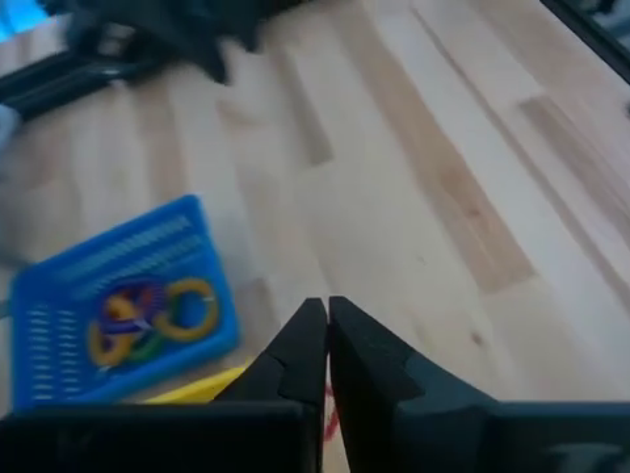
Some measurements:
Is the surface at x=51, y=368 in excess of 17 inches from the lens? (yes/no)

no

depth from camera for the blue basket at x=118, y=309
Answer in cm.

Around 30 centimetres.

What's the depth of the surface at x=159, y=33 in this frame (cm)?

Around 23 centimetres.

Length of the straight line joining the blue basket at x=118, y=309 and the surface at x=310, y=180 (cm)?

Approximately 18 centimetres.

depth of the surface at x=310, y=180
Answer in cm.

Maybe 36 centimetres.

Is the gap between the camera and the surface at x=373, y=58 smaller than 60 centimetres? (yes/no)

yes

